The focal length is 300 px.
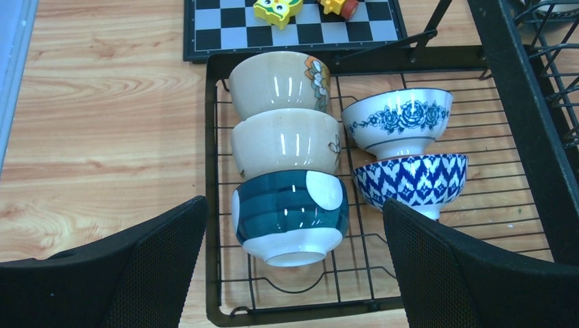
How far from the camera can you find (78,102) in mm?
392

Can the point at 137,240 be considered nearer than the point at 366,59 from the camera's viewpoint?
Yes

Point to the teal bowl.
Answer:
(289, 216)

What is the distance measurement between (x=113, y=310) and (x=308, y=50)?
0.355 meters

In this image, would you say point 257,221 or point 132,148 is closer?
point 257,221

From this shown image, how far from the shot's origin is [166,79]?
1.337ft

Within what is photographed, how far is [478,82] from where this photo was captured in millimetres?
419

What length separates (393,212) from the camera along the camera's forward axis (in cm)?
13.3

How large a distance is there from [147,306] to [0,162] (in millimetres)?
423

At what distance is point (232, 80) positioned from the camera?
30.6 cm

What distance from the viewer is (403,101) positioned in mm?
275

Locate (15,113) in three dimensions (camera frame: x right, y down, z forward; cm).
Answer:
(-36.8, -7.0, 38.4)

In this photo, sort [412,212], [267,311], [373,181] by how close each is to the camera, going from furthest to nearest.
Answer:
[267,311] > [373,181] > [412,212]

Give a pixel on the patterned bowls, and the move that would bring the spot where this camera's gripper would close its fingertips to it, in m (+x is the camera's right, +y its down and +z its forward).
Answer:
(410, 180), offset (0.102, -0.006, 0.110)

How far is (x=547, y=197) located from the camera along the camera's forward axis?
0.410ft

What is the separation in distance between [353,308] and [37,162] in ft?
1.356

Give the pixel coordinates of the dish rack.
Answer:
[214,203]

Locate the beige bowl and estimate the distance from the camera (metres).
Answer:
(287,143), 0.260 metres

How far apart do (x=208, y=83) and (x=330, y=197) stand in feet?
0.637

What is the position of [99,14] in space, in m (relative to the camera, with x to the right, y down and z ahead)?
(-0.293, -0.228, 0.437)

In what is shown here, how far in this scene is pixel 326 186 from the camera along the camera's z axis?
0.253 meters
